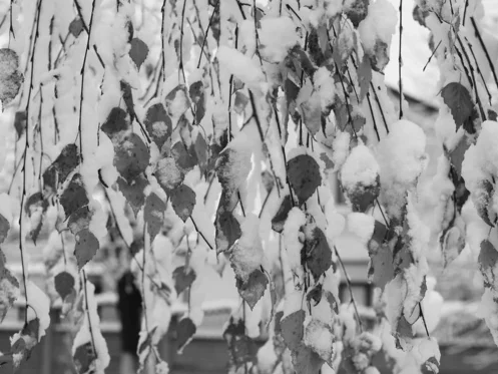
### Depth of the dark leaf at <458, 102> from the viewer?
1.39 meters or so.

